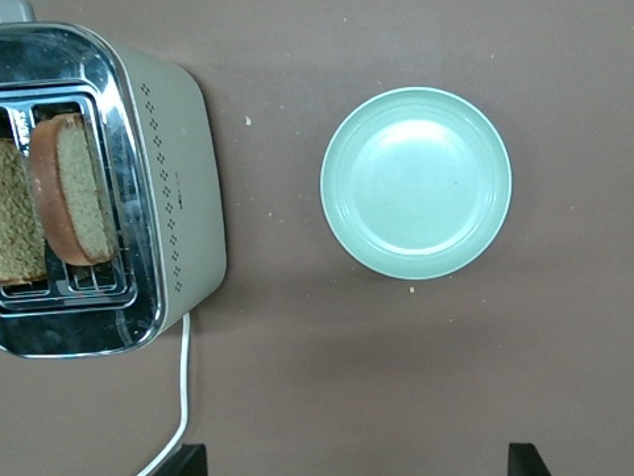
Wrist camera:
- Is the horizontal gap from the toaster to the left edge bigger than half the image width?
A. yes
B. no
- B
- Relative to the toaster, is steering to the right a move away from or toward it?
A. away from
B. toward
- A
